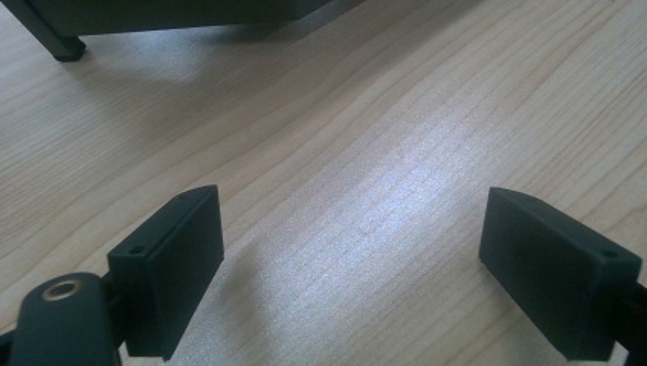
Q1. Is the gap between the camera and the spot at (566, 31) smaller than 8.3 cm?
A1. No

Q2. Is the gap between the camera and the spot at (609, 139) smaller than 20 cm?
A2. Yes

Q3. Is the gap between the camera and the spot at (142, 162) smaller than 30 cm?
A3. Yes

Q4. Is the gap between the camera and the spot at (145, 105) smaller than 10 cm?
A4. No

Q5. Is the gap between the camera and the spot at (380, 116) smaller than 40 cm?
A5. Yes

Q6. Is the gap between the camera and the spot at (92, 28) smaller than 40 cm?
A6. Yes

